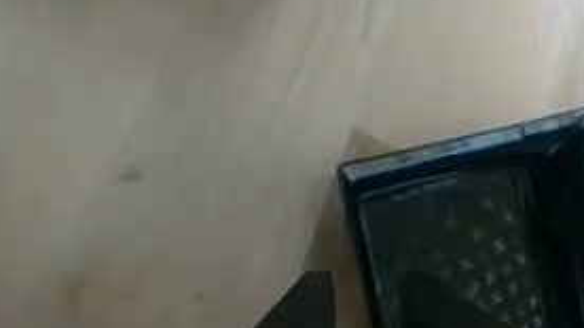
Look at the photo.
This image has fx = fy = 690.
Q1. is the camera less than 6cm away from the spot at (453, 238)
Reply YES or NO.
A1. NO.

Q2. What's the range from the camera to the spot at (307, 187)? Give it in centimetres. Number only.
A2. 12.5

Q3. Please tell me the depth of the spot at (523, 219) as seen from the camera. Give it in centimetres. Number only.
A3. 14.6

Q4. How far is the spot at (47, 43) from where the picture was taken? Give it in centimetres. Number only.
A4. 10.7

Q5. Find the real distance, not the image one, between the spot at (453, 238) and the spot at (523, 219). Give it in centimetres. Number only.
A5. 1.9

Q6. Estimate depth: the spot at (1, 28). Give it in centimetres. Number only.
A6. 10.4

